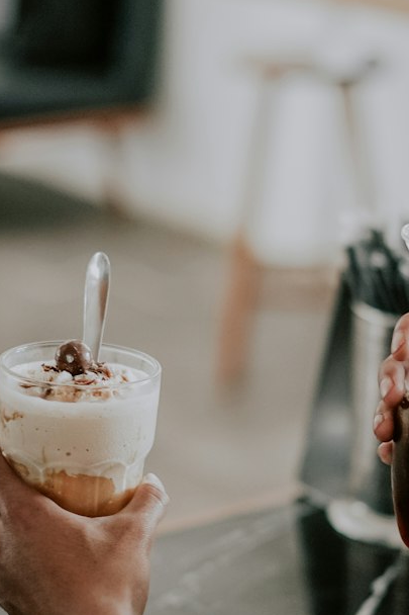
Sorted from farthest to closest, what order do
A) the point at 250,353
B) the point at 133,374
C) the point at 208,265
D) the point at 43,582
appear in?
1. the point at 208,265
2. the point at 250,353
3. the point at 133,374
4. the point at 43,582

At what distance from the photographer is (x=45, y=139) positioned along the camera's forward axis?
5.68m

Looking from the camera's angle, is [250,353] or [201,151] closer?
[250,353]

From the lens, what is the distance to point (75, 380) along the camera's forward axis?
38.7 inches

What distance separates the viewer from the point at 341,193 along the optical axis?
5.03 meters

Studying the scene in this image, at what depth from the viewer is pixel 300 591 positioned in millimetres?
1334

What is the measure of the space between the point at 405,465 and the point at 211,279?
399 centimetres

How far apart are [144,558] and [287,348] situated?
3.55 metres

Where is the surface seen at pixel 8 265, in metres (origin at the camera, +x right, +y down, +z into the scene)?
(-0.63, -0.13, 5.16)

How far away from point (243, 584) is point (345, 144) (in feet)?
11.9

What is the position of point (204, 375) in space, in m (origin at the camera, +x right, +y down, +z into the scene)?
(0.00, 0.18, 4.17)

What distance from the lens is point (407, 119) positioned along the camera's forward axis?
189 inches

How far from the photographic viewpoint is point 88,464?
96 centimetres

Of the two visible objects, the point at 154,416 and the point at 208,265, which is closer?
the point at 154,416

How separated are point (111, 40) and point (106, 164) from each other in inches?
19.3

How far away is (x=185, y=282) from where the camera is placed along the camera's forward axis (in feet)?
16.5

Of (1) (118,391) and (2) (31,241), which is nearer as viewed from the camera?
(1) (118,391)

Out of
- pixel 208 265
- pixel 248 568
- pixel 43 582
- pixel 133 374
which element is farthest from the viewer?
pixel 208 265

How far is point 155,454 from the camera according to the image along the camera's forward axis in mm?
3570

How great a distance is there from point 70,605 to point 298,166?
431 cm

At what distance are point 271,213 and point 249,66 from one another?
106cm

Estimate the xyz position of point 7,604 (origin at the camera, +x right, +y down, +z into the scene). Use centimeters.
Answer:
(-11, 16, 88)

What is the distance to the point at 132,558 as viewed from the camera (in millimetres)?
874
